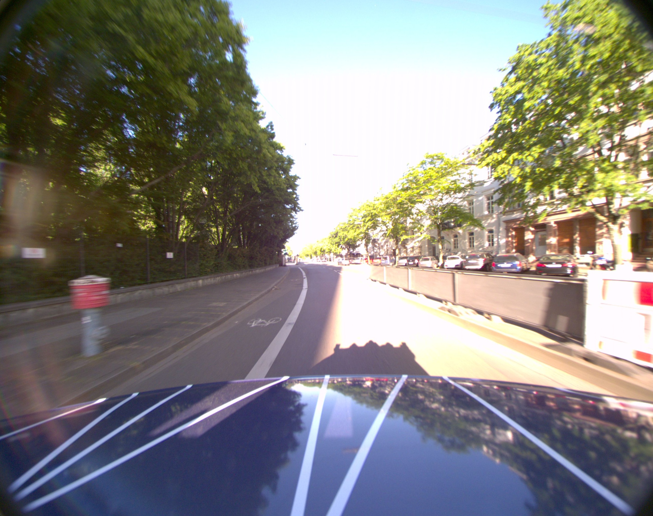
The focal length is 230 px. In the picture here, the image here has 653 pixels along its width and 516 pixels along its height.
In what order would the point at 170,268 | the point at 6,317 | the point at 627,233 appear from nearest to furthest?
the point at 6,317
the point at 170,268
the point at 627,233

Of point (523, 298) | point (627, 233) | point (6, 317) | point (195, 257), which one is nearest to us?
point (523, 298)

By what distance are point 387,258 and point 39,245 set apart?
1468 inches

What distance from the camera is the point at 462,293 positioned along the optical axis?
5.40m

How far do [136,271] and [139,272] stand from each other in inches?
12.0

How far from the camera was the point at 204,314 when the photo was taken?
6934 millimetres

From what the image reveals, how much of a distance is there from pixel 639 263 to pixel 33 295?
29146 mm

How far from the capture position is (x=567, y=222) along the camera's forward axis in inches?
721

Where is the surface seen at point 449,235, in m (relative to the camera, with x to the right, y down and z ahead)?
(16.65, -3.46, 31.41)

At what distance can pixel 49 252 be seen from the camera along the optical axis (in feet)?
21.1

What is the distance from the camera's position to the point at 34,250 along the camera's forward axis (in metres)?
6.39

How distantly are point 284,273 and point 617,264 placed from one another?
81.9 feet

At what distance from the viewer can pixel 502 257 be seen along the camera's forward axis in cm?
1656

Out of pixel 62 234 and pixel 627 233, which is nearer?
pixel 62 234

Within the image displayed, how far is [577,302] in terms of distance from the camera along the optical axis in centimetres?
313

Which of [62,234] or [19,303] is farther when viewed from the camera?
[62,234]

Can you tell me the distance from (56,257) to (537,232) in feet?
100

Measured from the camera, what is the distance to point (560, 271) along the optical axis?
13.3m

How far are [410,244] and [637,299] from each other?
41341 mm

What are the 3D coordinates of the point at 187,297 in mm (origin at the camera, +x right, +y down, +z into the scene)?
(-6016, 1582, 9833)

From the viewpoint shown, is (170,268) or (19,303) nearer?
(19,303)

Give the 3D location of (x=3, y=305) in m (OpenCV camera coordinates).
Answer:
(-8.02, 1.10, 5.66)

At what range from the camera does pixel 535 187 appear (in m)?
14.4
